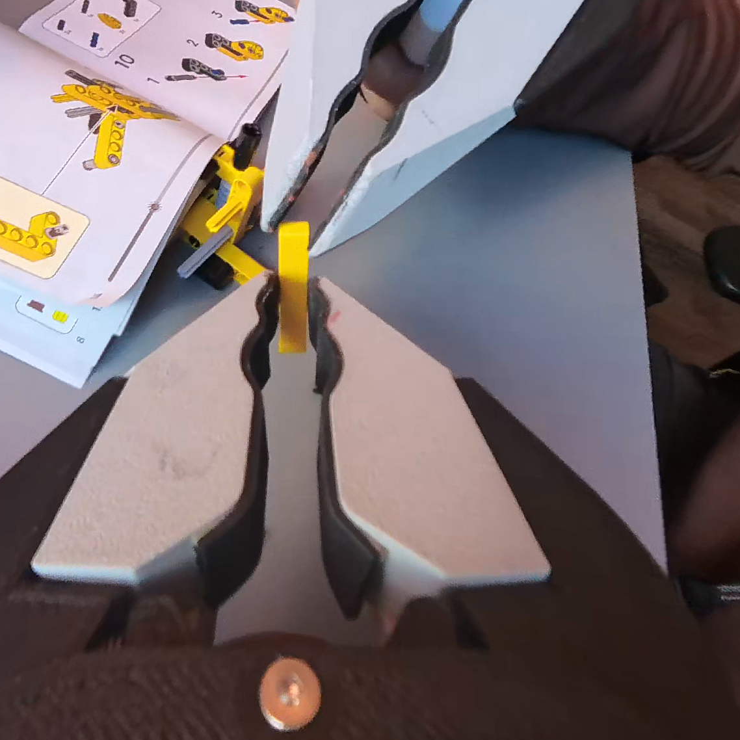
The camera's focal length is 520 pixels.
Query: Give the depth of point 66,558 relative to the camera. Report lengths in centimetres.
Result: 6 cm
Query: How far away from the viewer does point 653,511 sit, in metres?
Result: 0.24 m
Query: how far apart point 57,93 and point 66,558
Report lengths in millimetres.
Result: 159 mm
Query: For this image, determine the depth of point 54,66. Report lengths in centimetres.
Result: 16 cm
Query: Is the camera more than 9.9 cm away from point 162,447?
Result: nope
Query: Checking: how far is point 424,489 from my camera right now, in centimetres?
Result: 8 cm
